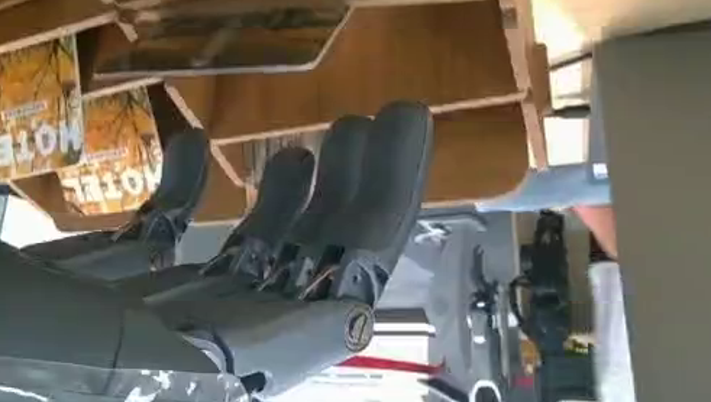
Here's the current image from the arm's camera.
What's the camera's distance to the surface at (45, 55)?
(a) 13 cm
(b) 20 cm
(b) 20 cm
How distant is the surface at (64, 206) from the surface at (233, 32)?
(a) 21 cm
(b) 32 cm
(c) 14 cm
(c) 14 cm
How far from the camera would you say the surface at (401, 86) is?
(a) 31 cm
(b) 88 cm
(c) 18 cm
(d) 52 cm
(c) 18 cm
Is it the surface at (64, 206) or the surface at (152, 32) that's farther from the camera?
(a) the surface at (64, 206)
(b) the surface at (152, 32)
(a) the surface at (64, 206)
